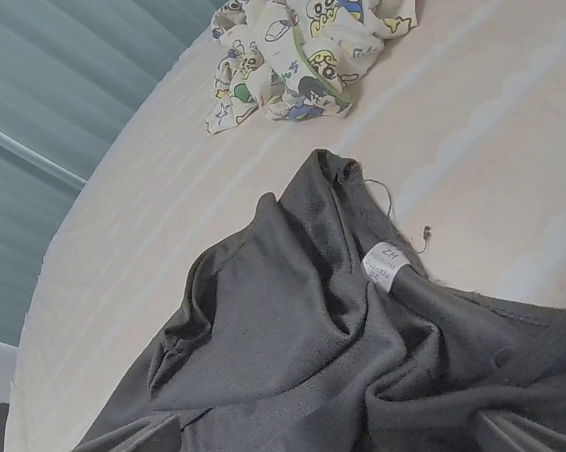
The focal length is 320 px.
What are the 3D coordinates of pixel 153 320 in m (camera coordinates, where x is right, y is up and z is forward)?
(-0.127, -0.089, 0.293)

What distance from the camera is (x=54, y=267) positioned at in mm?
937

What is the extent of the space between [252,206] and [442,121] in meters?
0.16

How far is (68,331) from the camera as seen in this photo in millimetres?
511

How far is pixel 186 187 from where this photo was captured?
15.03 inches

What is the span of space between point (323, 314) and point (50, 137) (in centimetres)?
173.7

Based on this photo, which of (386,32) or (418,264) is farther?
(386,32)

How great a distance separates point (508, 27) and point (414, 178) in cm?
14.1

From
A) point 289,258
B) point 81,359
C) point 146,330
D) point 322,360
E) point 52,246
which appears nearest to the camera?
point 322,360

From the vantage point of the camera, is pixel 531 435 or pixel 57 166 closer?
pixel 531 435

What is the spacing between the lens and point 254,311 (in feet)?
0.61

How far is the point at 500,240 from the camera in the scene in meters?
0.12

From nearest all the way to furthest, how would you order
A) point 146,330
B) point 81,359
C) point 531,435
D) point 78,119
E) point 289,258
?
1. point 531,435
2. point 289,258
3. point 146,330
4. point 81,359
5. point 78,119

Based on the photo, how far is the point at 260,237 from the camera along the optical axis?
210 millimetres

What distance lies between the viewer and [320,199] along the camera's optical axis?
18.9cm

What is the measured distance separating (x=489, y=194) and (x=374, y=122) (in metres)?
0.10

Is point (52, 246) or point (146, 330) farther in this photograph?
point (52, 246)

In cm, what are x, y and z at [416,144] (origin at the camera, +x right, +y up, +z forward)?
(8.0, 5.0, 18.0)

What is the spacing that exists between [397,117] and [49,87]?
1.64m

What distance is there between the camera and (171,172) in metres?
0.46

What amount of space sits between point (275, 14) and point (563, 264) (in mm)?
310

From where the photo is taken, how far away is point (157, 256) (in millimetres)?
351

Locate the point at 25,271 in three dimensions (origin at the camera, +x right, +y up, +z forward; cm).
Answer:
(-159.0, -23.7, 167.1)
